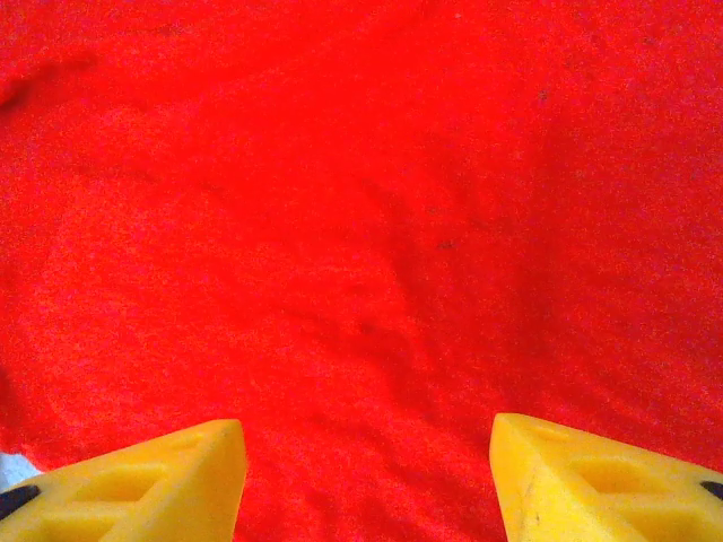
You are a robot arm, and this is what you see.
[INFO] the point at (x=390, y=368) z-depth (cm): 16.9
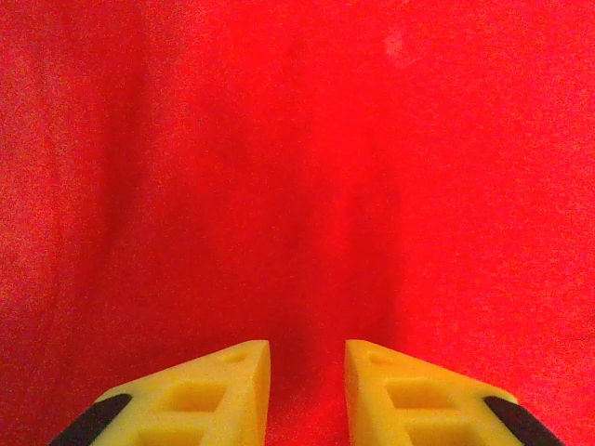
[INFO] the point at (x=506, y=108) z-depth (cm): 12.1
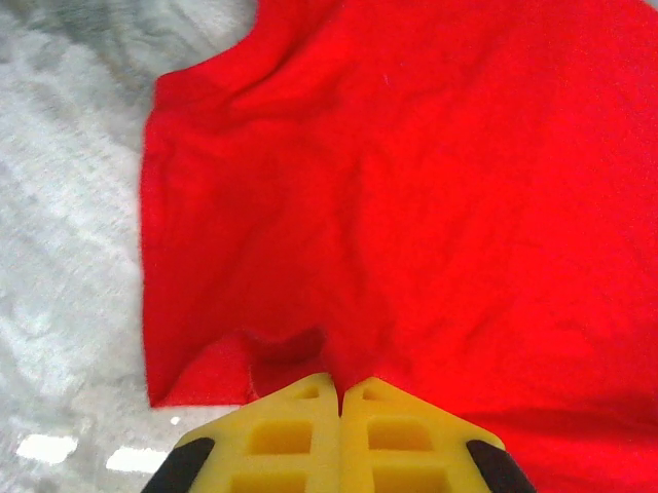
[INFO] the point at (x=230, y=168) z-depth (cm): 24.1
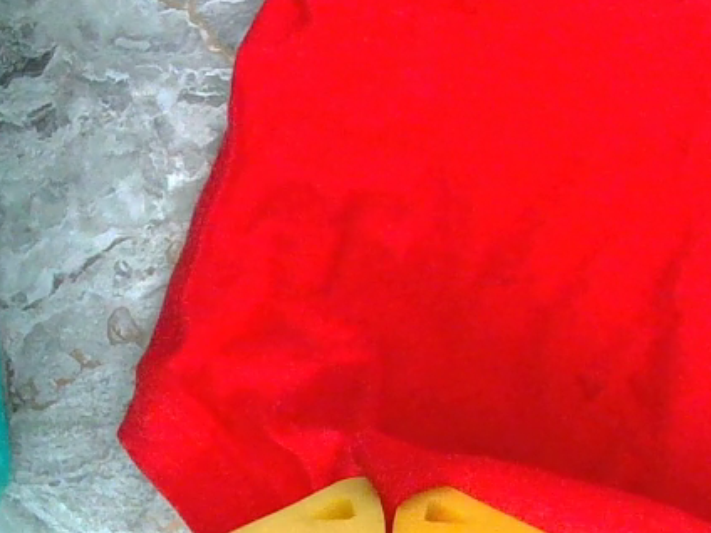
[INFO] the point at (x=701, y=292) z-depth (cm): 23.1
